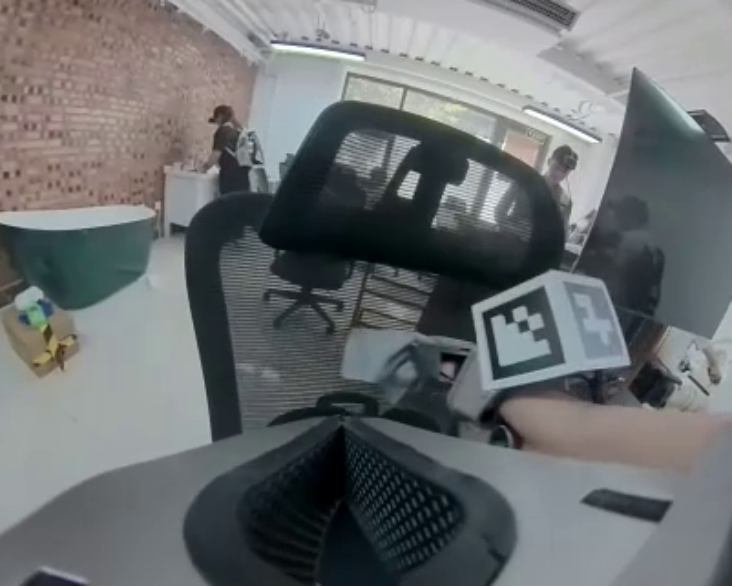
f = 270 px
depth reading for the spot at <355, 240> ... 10.4 in.
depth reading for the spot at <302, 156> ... 8.6 in.
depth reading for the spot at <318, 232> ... 9.9 in.
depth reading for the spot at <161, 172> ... 85.6 in.
